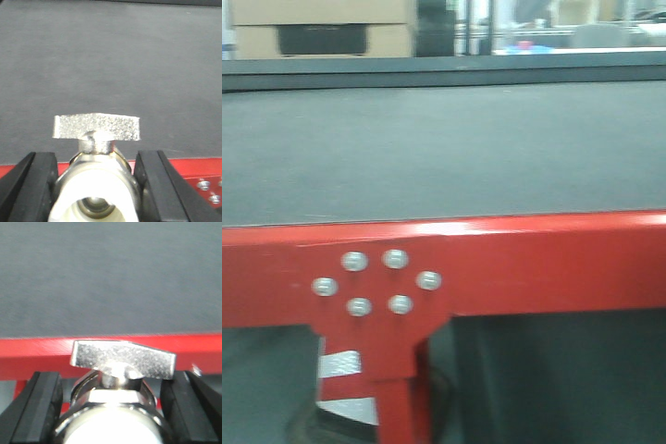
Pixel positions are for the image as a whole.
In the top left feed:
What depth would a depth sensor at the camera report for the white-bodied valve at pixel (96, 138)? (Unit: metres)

0.12 m.

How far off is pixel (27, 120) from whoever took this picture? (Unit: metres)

0.41 m.

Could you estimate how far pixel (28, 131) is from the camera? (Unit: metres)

0.39 m.

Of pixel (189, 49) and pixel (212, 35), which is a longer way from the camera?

Pixel (212, 35).

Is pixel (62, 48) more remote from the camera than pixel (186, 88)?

Yes.

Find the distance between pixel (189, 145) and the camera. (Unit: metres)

0.41 m.

